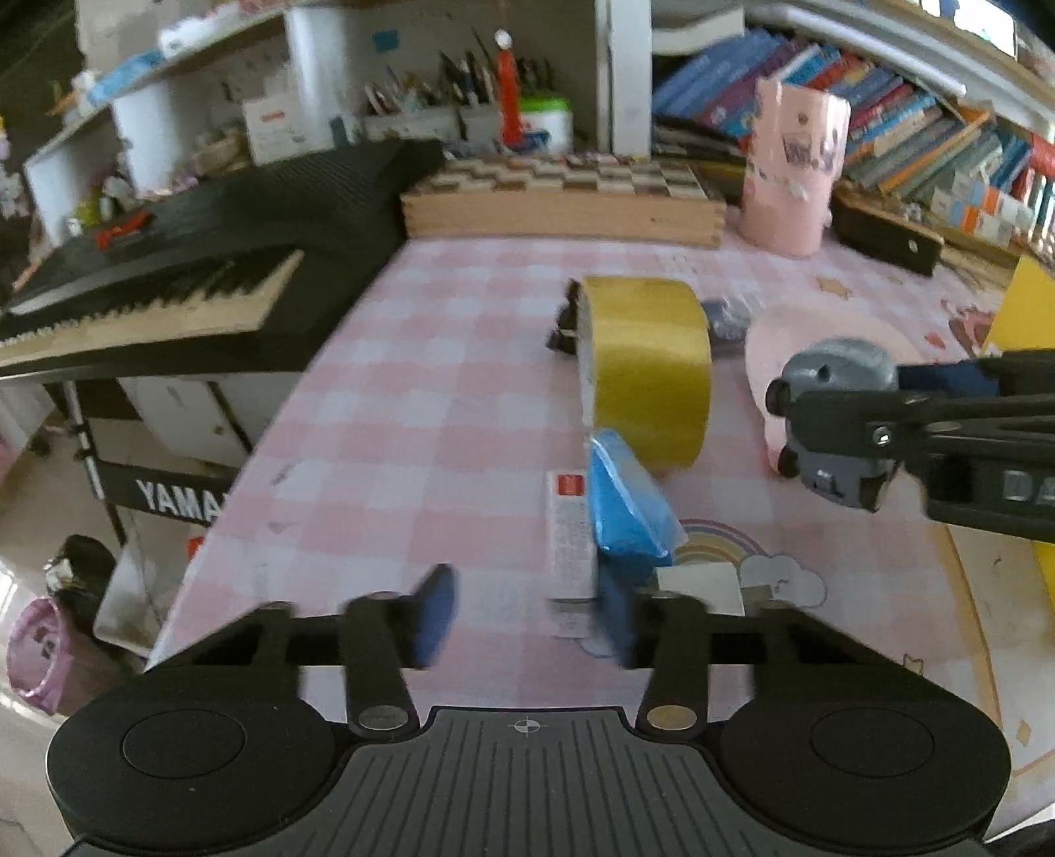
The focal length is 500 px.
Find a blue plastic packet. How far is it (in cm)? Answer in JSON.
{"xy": [632, 516], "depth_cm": 16.2}
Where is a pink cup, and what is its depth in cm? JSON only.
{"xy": [800, 126], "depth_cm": 30.2}
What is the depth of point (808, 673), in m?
0.063
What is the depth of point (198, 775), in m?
0.040
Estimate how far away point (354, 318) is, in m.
0.335
